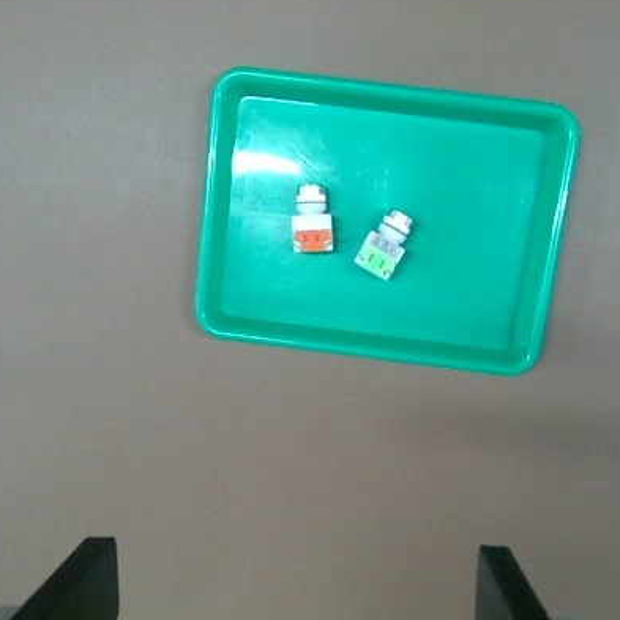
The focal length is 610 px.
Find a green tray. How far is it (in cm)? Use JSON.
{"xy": [477, 168], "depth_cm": 58.3}
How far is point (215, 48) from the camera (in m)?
0.571
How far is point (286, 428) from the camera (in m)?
0.641
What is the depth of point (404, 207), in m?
0.593
